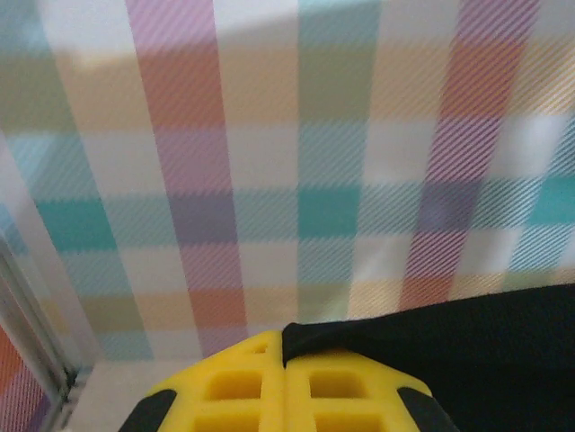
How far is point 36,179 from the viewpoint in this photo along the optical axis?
0.446 metres

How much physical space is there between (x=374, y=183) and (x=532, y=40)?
0.236 metres

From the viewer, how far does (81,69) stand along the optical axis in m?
0.382

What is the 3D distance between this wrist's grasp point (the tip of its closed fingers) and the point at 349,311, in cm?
54.4

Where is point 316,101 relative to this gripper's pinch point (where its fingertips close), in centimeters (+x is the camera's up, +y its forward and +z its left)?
(17.2, 32.4, -4.0)

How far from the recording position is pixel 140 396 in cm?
58.2

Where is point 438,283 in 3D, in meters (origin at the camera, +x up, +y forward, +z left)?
(-0.112, 0.589, -0.262)

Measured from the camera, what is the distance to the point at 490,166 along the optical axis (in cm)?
47.8

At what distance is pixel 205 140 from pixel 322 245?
0.227 metres

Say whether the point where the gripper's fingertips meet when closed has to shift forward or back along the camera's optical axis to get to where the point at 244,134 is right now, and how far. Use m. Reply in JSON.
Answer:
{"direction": "forward", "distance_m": 0.340}

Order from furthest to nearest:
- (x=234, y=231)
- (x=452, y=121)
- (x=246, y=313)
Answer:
(x=246, y=313) > (x=234, y=231) > (x=452, y=121)

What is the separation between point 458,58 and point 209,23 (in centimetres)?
28.1

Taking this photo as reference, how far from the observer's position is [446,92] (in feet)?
1.378

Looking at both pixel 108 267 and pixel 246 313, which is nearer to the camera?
pixel 108 267

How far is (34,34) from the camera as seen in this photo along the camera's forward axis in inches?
14.24

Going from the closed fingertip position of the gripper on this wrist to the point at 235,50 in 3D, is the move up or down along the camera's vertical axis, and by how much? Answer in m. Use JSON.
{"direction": "up", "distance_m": 0.216}

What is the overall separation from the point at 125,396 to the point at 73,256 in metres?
0.254

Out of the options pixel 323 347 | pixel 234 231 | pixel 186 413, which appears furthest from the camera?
pixel 234 231

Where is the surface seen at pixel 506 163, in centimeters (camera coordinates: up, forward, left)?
(7.3, 47.7, -30.5)

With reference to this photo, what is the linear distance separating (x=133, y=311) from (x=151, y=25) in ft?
1.405

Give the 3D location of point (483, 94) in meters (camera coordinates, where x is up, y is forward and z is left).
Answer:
(0.148, 0.425, -0.245)

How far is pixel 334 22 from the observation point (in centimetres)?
37.3

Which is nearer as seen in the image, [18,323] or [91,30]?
[91,30]

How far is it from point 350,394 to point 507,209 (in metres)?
0.550

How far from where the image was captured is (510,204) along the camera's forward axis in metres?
0.514

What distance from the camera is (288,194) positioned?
48.1cm
